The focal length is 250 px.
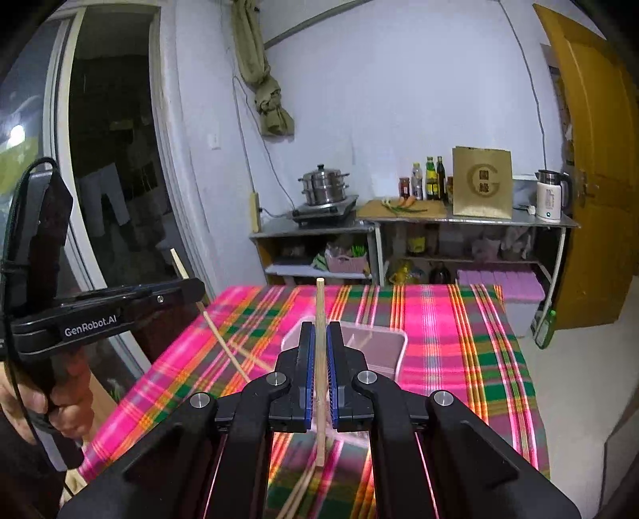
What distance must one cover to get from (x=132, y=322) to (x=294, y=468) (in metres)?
0.29

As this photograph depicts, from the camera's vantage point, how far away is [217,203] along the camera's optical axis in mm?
1194

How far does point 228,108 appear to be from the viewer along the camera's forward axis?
1.15 meters

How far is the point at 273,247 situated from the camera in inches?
61.63

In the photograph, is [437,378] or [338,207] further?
[338,207]

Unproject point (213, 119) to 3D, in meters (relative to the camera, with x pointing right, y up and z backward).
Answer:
(-0.571, 0.811, -1.078)

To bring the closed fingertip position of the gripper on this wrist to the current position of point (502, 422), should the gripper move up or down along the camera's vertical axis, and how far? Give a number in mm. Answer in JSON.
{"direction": "down", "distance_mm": 185}

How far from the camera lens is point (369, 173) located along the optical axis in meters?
1.47

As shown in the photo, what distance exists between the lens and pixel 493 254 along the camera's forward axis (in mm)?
1188

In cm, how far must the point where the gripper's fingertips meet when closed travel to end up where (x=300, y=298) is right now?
52.6

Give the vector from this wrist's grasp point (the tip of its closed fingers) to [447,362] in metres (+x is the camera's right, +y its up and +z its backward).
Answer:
(0.224, -0.128, -0.234)

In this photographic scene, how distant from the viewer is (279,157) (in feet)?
5.40

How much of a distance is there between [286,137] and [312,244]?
802mm

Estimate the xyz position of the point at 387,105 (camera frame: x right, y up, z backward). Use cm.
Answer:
(42.3, 98.3, -121.6)

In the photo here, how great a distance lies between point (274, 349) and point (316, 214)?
89.5cm

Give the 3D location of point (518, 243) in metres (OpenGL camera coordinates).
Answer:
(1.185, 0.145, -1.094)

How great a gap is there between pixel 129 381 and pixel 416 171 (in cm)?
194.9

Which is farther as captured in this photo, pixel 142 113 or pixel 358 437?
pixel 142 113

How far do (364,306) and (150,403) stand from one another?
53.6cm

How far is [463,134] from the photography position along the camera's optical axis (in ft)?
3.64

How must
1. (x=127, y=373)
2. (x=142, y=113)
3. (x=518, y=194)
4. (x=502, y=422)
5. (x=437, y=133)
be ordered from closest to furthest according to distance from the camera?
(x=502, y=422), (x=127, y=373), (x=518, y=194), (x=437, y=133), (x=142, y=113)

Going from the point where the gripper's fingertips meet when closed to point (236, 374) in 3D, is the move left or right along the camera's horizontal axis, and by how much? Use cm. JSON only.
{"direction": "left", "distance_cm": 16.2}

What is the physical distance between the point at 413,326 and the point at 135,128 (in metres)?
3.22

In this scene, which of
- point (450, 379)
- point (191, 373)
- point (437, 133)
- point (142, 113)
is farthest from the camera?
point (142, 113)

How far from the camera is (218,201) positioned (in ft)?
3.93

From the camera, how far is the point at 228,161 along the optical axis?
1219 mm

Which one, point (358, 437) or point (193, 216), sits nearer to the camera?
point (358, 437)
